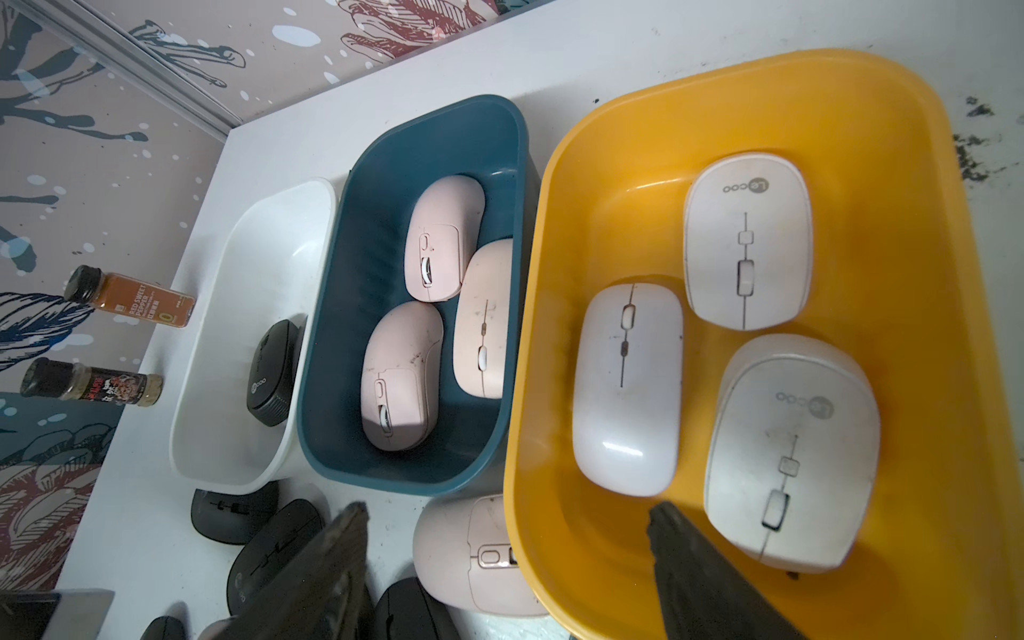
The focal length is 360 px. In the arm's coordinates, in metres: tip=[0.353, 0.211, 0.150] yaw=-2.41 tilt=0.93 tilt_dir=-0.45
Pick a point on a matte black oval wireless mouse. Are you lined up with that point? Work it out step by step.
Matte black oval wireless mouse: pixel (410, 616)
Spot straight below the gripper: (610, 493)
Offset right in the picture ≈ -0.126 m
Offset up in the picture ≈ -0.068 m
Picture right, in the arm's axes = (cos(yaw), sin(yaw)) = (cos(-2.41), sin(-2.41)) = (-0.744, -0.668)
Picture up, in the arm's axes = (-sin(yaw), cos(yaw)) = (0.668, -0.744)
Move = offset right × picture right + offset up × picture up = -0.126 × (-0.744, -0.668) + (-0.068) × (0.668, -0.744) = (0.048, 0.135) m
Goal = tip + move = (0.353, 0.211) + (0.048, 0.135) = (0.401, 0.346) m
Distance to move = √(0.048² + 0.135²) = 0.143 m
Lined up (within 0.02 m)? 0.143 ≥ 0.02, so no
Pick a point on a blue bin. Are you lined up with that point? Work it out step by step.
Blue bin: pixel (467, 138)
Spot straight below the gripper: (610, 493)
Offset right in the picture ≈ -0.078 m
Offset up in the picture ≈ 0.233 m
Picture right, in the arm's axes = (cos(yaw), sin(yaw)) = (cos(-2.41), sin(-2.41)) = (-0.744, -0.668)
Picture up, in the arm's axes = (-sin(yaw), cos(yaw)) = (0.668, -0.744)
Move = offset right × picture right + offset up × picture up = -0.078 × (-0.744, -0.668) + 0.233 × (0.668, -0.744) = (0.214, -0.121) m
Goal = tip + move = (0.353, 0.211) + (0.214, -0.121) = (0.567, 0.090) m
Distance to move = √(0.214² + (-0.121)²) = 0.246 m
Lined up (within 0.02 m)? 0.246 ≥ 0.02, so no
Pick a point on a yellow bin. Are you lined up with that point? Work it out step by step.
Yellow bin: pixel (837, 110)
Spot straight below the gripper: (610, 493)
Offset right in the picture ≈ 0.129 m
Offset up in the picture ≈ 0.158 m
Picture right, in the arm's axes = (cos(yaw), sin(yaw)) = (cos(-2.41), sin(-2.41)) = (-0.744, -0.668)
Picture up, in the arm's axes = (-sin(yaw), cos(yaw)) = (0.668, -0.744)
Move = offset right × picture right + offset up × picture up = 0.129 × (-0.744, -0.668) + 0.158 × (0.668, -0.744) = (0.010, -0.204) m
Goal = tip + move = (0.353, 0.211) + (0.010, -0.204) = (0.363, 0.007) m
Distance to move = √(0.010² + (-0.204)²) = 0.204 m
Lined up (within 0.02 m)? 0.204 ≥ 0.02, so no
